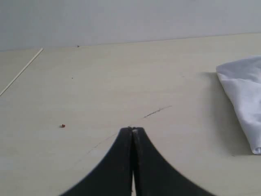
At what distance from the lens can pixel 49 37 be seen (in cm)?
66.5

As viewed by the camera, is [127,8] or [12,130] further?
[127,8]

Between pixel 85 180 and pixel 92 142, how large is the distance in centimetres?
28.4

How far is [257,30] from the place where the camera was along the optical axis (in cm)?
63.6

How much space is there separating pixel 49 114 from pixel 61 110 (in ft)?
0.081

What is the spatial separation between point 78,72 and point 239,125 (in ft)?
1.290

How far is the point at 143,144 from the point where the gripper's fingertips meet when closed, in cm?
2.7

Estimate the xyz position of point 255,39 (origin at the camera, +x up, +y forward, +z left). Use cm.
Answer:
(14.4, 59.7, -37.1)

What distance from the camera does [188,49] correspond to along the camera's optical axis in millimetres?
588

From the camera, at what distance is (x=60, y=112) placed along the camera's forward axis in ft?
1.342

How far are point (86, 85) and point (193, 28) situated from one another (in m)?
0.387

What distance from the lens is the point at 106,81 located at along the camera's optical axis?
492 mm

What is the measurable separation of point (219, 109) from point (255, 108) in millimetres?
56

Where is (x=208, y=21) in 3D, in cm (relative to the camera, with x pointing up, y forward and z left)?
(20.7, 62.2, -24.2)

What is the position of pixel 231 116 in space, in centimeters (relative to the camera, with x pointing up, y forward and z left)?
(-4.8, 35.7, -18.0)

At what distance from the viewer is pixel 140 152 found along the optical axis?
0.287ft

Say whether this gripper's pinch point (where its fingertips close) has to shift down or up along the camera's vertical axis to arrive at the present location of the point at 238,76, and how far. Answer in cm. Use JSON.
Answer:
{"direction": "up", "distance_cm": 5.8}

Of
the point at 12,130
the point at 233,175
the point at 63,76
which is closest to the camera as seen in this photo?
the point at 233,175

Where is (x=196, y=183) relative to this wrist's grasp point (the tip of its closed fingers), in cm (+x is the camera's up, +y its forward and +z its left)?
(-9.2, 14.7, -8.7)

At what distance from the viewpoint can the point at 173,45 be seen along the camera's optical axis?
0.624 metres

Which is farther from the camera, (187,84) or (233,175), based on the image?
(187,84)

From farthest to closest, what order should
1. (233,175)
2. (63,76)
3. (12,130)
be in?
(63,76)
(12,130)
(233,175)

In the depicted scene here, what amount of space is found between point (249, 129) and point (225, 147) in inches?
1.74

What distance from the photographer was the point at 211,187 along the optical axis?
26.1 centimetres

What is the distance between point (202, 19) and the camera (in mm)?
619

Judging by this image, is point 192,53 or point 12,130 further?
point 192,53

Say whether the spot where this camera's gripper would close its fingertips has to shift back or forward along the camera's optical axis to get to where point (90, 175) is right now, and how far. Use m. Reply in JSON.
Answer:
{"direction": "back", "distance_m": 0.049}
